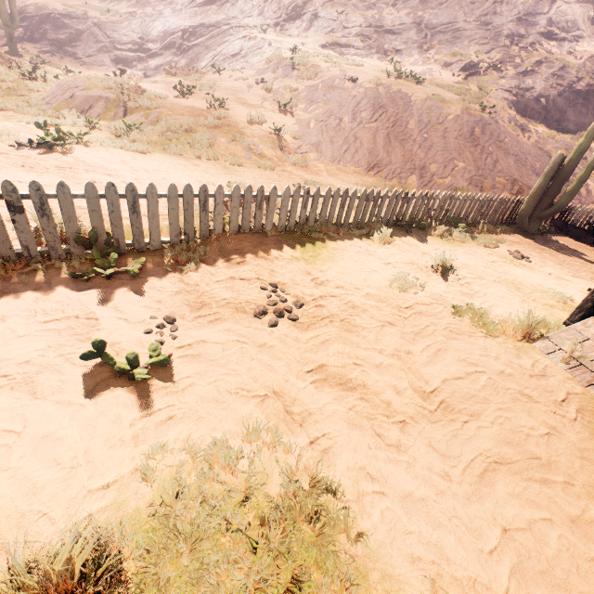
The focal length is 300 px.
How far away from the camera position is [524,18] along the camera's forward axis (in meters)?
25.0

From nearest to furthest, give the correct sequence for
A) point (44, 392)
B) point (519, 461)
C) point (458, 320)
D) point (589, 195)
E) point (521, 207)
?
point (44, 392), point (519, 461), point (458, 320), point (521, 207), point (589, 195)

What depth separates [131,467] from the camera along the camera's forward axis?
2.12 m

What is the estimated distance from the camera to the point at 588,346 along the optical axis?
397 cm

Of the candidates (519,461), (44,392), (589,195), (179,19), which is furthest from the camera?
(179,19)

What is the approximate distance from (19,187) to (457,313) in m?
7.50

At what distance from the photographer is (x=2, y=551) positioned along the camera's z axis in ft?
5.49

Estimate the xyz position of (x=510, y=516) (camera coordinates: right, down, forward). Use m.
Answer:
(1.71, 1.75, 2.37)

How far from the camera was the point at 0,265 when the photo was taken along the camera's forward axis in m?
3.60

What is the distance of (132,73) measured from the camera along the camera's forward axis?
1538cm

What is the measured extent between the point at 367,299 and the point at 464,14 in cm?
3518

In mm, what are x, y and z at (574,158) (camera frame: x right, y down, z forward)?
(8228, -4121, 8820)

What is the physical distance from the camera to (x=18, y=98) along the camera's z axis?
514 inches

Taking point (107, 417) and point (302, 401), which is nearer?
point (107, 417)

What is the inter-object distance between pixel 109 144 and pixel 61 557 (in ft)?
32.6

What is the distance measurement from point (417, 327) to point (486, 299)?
1.97 metres

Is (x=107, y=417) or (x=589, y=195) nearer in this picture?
(x=107, y=417)

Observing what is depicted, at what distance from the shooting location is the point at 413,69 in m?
20.2

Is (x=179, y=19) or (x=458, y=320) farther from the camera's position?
(x=179, y=19)

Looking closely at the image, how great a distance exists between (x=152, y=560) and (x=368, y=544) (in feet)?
4.52

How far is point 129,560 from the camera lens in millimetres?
1739

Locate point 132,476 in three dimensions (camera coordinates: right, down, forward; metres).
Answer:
(-1.16, 1.27, 2.10)

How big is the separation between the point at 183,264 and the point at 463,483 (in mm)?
4293
